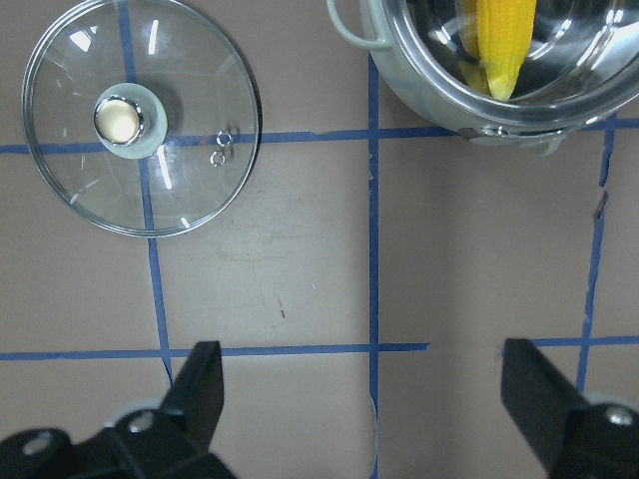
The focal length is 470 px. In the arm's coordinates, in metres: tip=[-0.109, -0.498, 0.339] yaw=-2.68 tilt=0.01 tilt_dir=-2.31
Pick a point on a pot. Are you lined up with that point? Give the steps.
Pot: pixel (580, 69)
Going straight down, the gripper lands at: (343, 210)
Gap right in the picture: about 0.195 m
Gap up in the picture: about 0.125 m
Picture right, in the arm's axes = (cos(yaw), sin(yaw)) = (cos(-2.68), sin(-2.68)) = (-0.895, -0.445)
Picture up, in the arm's axes = (-sin(yaw), cos(yaw)) = (0.445, -0.895)
Move = gap right * picture right + gap up * picture up = 0.195 * (-0.895, -0.445) + 0.125 * (0.445, -0.895) = (-0.119, -0.199) m
New position = tip + move = (-0.109, -0.498) + (-0.119, -0.199) = (-0.228, -0.697) m
Length of the move = sqrt((-0.119)^2 + (-0.199)^2) = 0.232 m
Lined up (within 0.02 m)? 0.232 >= 0.02, so no
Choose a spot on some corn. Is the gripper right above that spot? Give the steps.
Corn: pixel (504, 20)
Going straight down, the gripper lands at: (343, 210)
Gap right in the picture: about 0.125 m
Gap up in the picture: about 0.160 m
Picture right, in the arm's axes = (cos(yaw), sin(yaw)) = (cos(-2.68), sin(-2.68)) = (-0.895, -0.445)
Picture up, in the arm's axes = (-sin(yaw), cos(yaw)) = (0.445, -0.895)
Move = gap right * picture right + gap up * picture up = 0.125 * (-0.895, -0.445) + 0.160 * (0.445, -0.895) = (-0.041, -0.199) m
New position = tip + move = (-0.109, -0.498) + (-0.041, -0.199) = (-0.150, -0.697) m
Length of the move = sqrt((-0.041)^2 + (-0.199)^2) = 0.203 m
Lined up (within 0.02 m)? 0.203 >= 0.02, so no
